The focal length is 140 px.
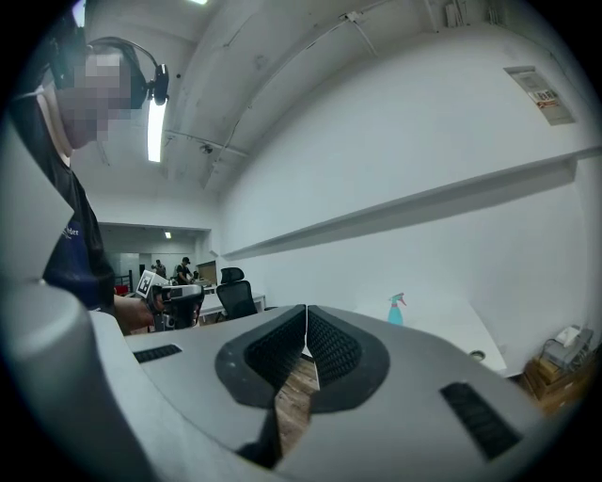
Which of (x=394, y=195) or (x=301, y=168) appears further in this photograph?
(x=301, y=168)

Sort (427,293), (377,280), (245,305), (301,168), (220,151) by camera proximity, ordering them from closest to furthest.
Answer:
1. (427,293)
2. (377,280)
3. (301,168)
4. (245,305)
5. (220,151)

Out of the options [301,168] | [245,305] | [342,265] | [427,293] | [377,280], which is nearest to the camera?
[427,293]

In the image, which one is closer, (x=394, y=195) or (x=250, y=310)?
(x=394, y=195)

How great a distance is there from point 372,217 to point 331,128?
855 millimetres

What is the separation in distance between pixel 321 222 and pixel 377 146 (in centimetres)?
69.0

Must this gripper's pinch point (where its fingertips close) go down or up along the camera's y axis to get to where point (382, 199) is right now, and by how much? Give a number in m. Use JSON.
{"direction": "up", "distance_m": 0.287}

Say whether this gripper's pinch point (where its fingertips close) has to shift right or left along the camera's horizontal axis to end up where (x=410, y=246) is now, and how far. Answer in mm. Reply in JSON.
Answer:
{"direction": "right", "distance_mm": 693}

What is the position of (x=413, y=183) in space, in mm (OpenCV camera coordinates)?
(615, -309, 665)

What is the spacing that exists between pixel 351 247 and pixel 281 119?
1862 mm

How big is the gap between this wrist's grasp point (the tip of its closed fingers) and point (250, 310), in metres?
1.808

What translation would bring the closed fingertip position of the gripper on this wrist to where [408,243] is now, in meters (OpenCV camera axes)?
(0.683, -0.014, 0.704)

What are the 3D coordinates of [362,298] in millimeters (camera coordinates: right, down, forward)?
(446, 478, 1010)

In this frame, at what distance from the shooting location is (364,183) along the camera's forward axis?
87.1cm

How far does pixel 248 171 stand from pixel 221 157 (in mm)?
682

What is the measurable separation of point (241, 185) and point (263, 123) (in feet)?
3.507

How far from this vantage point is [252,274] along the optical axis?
2.180m

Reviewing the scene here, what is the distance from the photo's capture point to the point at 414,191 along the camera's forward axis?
0.664m

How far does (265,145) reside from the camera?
70.08 inches

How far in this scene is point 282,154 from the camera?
1488 mm

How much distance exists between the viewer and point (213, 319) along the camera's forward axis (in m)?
2.645

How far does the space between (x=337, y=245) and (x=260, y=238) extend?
997mm

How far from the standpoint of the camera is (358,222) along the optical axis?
105.7cm

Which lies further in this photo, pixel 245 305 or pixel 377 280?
pixel 245 305

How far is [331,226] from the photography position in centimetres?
122.5

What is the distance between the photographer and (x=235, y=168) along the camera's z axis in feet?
8.242

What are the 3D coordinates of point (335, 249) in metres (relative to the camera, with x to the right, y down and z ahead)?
(0.257, 0.107, 1.192)
